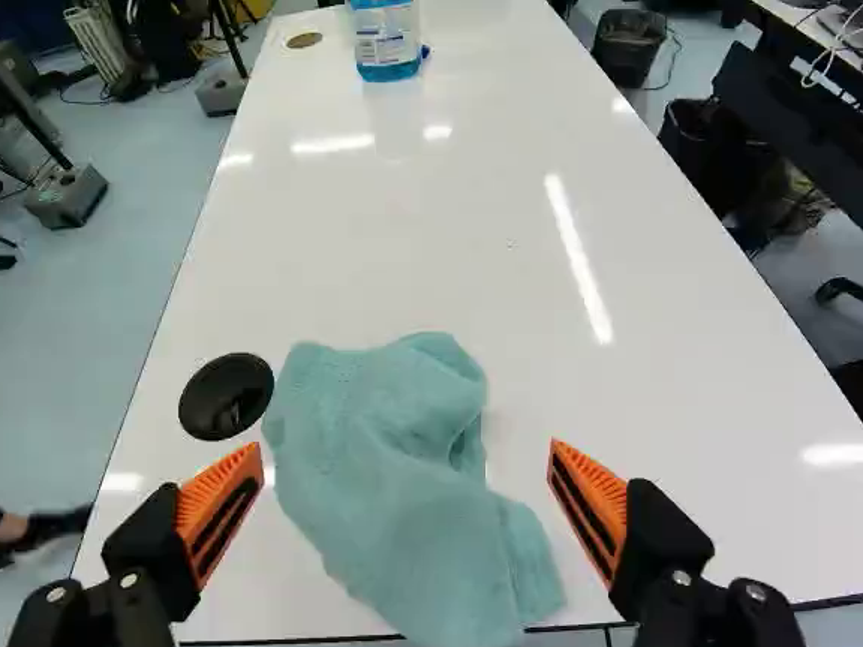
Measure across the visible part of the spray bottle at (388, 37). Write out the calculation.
True size ≈ 10.4 cm
Endpoints: (354, 42), (419, 34)
Apparent size = √((419 - 354)² + (42 - 34)²) = 65 px
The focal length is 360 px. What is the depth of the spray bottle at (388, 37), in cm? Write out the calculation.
Distance = focal length × true size / apparent size = 360 × 10.4 / 65 = 57.6 cm
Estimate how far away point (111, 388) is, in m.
1.30
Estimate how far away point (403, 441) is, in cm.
23.8
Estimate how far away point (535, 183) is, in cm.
42.7
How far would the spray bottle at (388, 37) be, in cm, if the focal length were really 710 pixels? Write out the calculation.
Distance = focal length × true size / apparent size = 710 × 10.4 / 65 = 113.6 cm
